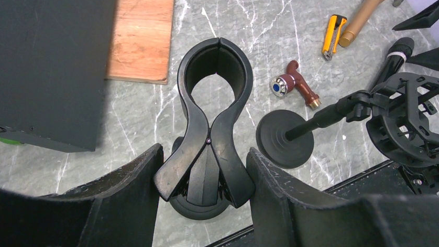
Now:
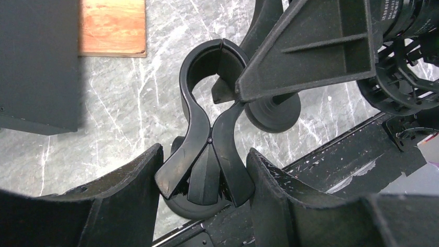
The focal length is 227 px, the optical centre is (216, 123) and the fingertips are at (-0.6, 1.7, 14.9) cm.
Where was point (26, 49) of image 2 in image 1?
[60, 73]
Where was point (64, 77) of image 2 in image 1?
[89, 100]
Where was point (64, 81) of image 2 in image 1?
[89, 103]
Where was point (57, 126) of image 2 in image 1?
[77, 146]
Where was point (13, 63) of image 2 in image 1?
[47, 86]
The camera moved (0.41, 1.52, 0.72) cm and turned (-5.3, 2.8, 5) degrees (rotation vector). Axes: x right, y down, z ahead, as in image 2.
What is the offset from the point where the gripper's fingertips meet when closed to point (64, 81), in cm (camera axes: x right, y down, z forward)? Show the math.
Match in image 1: (89, 103)
Lens distortion: small
Corrected for the turn = (89, 103) rotated by (5.3, -2.8, -5) degrees = (70, 93)
Disparity in y = 93 - 81 = 12 px
Pixels from centre = 93 - 123 = -30 px
Depth = (focal length * move down - pixels from centre * move ahead) / disparity = (227 * 1.52 - (-30) * 0.72) / 12 = (345.04 - (-21.6)) / 12 = 366.64 / 12 = 30.6 cm
Right of the camera ~ -20.8 cm
Down from the camera ~ -5.7 cm
From the fingertips = (right, down, depth) - fingertips = (-20.8, -5.7, 30.6) - (-0.6, 1.7, 14.9) = (-20.2, -7.4, 15.7) cm
Is that point where the fingertips would close? no
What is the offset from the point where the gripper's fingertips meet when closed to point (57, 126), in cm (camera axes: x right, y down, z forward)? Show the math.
Match in image 1: (77, 146)
Lens distortion: small
Corrected for the turn = (77, 146) rotated by (5.3, -2.8, -5) degrees = (64, 138)
Disparity in y = 138 - 126 = 12 px
Pixels from centre = 138 - 123 = 15 px
Depth = (focal length * move down - pixels from centre * move ahead) / disparity = (227 * 1.52 - 15 * 0.72) / 12 = (345.04 - 10.8) / 12 = 334.24 / 12 = 27.9 cm
Right of the camera ~ -19.9 cm
Down from the camera ~ 0.4 cm
From the fingertips = (right, down, depth) - fingertips = (-19.9, 0.4, 27.9) - (-0.6, 1.7, 14.9) = (-19.3, -1.3, 13.0) cm
Is that point where the fingertips would close? no
